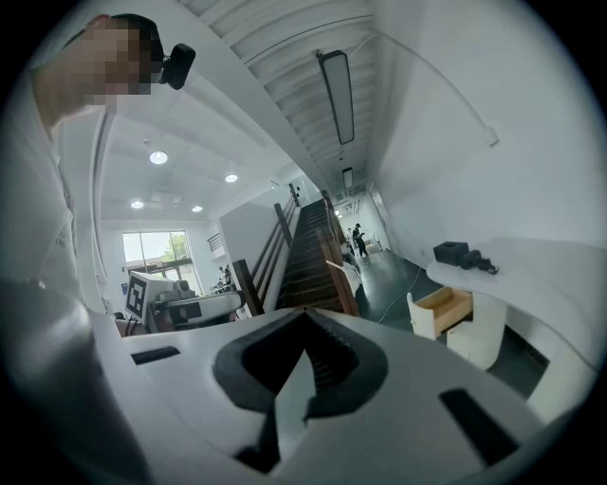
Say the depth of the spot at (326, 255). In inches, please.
I'd estimate 62.4 inches.
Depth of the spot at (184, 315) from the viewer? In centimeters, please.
The spot at (184, 315) sits about 13.3 centimeters away.
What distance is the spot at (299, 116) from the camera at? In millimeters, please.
The depth is 1379 millimeters.
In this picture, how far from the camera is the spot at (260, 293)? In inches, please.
Around 89.7 inches.
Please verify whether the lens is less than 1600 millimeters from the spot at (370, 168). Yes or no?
no
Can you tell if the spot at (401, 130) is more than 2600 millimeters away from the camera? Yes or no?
no
